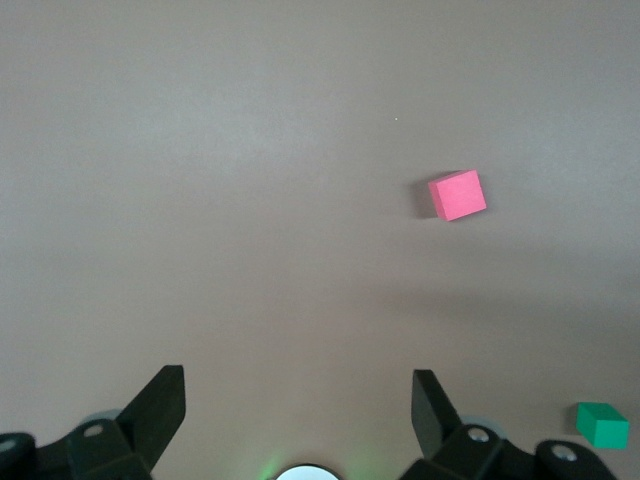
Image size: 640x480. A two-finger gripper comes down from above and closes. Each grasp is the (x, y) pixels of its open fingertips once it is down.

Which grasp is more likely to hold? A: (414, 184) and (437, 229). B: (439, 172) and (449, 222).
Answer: B

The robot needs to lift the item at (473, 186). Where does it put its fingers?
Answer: [[452, 166], [454, 223]]

